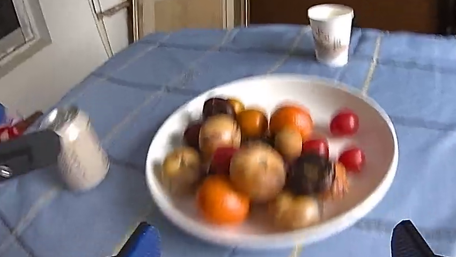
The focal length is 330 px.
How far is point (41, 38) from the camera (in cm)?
118.2
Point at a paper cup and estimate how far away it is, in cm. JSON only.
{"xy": [330, 21], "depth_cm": 48.3}
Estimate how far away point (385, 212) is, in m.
0.291
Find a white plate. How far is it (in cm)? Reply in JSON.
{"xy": [321, 96], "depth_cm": 41.3}
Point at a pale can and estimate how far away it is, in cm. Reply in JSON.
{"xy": [82, 161], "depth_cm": 33.0}
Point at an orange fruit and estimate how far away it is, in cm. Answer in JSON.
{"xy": [220, 202], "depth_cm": 26.2}
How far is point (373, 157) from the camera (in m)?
0.326
